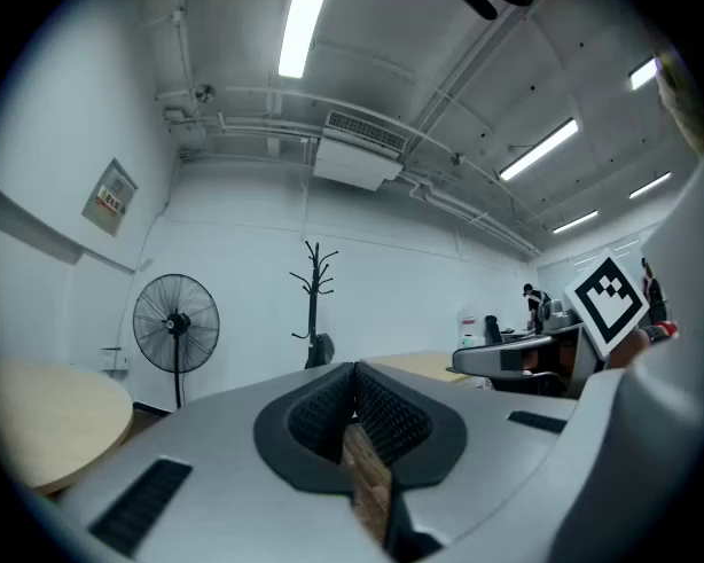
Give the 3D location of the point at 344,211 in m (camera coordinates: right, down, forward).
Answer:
(-0.103, -0.960, 2.287)

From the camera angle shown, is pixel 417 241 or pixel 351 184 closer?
pixel 351 184

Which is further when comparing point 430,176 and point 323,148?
point 430,176

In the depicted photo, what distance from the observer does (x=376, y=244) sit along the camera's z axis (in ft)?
7.685

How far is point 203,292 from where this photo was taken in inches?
47.99

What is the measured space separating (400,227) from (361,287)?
3.874 ft

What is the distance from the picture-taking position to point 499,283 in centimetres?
327.5

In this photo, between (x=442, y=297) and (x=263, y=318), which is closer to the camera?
(x=263, y=318)

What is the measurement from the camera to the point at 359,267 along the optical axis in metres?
2.177

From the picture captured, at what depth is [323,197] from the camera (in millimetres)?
2226

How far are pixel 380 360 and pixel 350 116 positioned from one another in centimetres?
262.8

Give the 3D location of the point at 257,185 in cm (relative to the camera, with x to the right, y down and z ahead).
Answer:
(-123.1, -124.8, 193.3)

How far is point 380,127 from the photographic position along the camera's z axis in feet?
5.049

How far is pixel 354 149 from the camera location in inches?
66.35

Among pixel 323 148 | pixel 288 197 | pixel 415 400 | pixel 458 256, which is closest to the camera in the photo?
pixel 415 400

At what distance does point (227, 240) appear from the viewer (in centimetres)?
170.2

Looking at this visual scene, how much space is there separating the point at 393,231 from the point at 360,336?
157.9 cm

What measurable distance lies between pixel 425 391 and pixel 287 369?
1.940 metres

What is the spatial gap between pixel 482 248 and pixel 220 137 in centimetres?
504.9

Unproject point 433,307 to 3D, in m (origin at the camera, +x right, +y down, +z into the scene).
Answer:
(1.219, 0.397, 2.442)

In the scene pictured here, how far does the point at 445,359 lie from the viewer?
165.6cm

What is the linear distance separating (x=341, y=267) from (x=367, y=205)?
1074 mm

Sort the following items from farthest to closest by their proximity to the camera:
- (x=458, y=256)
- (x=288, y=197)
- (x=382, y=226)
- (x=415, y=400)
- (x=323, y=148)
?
(x=458, y=256)
(x=382, y=226)
(x=288, y=197)
(x=323, y=148)
(x=415, y=400)
